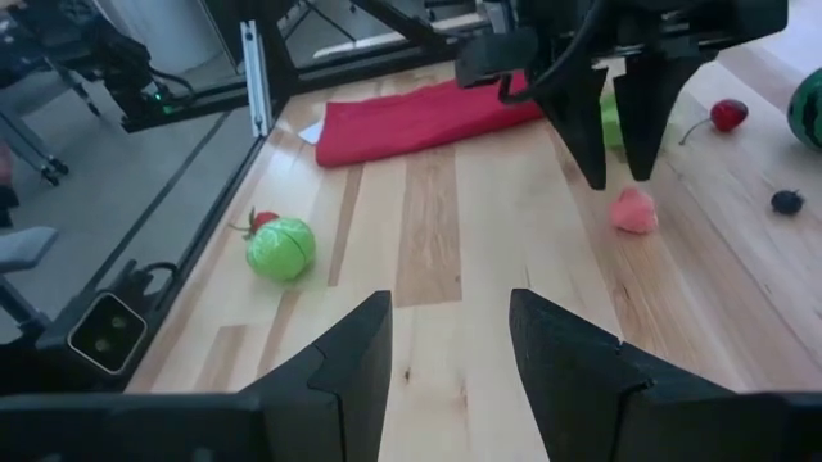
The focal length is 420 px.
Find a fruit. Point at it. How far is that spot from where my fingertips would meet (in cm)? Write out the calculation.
Where the fingertips would meet: pixel (454, 305), depth ≈ 10.9 cm
Fruit: pixel (631, 211), depth ≈ 26.6 cm
Ahead = object depth - fingertip depth = 26.6 - 10.9 = 15.7 cm
Right of the fingertips ≈ 12.9 cm
Down from the fingertips ≈ -3.3 cm
Total distance = sqrt(ahead^2 + right^2 + down^2) = sqrt(15.7^2 + 12.9^2 + (-3.3)^2) = 20.6 cm
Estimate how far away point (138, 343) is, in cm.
29.0
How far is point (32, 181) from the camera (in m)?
2.772
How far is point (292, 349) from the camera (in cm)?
27.1
